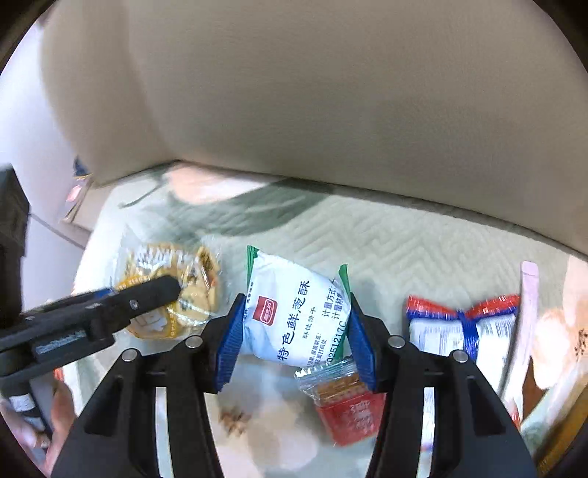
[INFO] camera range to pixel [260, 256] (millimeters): 119
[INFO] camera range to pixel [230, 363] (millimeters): 80
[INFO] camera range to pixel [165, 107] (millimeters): 155
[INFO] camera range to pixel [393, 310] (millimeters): 145
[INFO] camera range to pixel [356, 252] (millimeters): 163
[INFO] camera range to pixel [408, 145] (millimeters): 126
